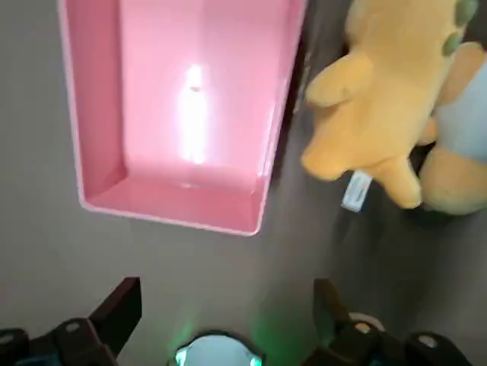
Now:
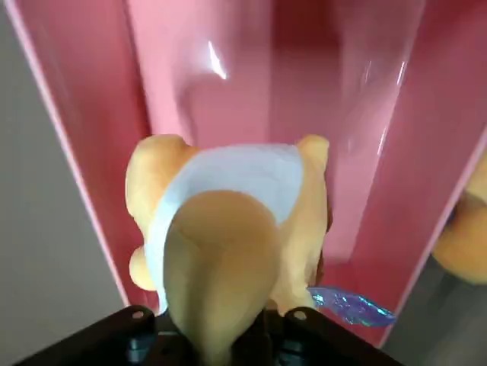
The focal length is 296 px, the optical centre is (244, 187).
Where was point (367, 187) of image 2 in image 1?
[264, 129]
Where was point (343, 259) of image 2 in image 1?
[250, 192]
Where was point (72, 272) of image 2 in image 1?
[36, 187]
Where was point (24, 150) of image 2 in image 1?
[24, 69]
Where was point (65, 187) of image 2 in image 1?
[48, 104]
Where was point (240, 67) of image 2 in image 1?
[182, 29]
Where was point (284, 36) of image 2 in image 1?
[209, 12]
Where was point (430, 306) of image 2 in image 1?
[319, 249]
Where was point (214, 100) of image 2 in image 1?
[163, 49]
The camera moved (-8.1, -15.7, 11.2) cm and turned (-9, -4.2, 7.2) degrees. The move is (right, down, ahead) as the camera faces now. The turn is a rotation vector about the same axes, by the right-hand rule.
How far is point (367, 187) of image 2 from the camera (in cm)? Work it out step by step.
Same point in image 1: (264, 129)
Lens distortion: small
Without the rotation = (264, 129) rotated by (9, 4.2, -7.2) degrees = (276, 75)
Parallax in y = 75 - 187 = -112 px
Pixels from centre = 75 - 187 = -112 px
Depth = (focal length * move down - pixels from centre * move ahead) / parallax = (296 * (-15.7) - (-112) * 11.2) / (-112) = (-4647.2 - (-1254.4)) / (-112) = -3392.8 / (-112) = 30.3 cm
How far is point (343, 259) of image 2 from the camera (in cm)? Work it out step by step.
Same point in image 1: (250, 192)
Lens distortion: small
Without the rotation = (250, 192) rotated by (9, 4.2, -7.2) degrees = (270, 143)
Parallax in y = 143 - 259 = -116 px
Pixels from centre = 143 - 187 = -44 px
Depth = (focal length * move down - pixels from centre * move ahead) / parallax = (296 * (-15.7) - (-44) * 11.2) / (-116) = (-4647.2 - (-492.8)) / (-116) = -4154.4 / (-116) = 35.8 cm
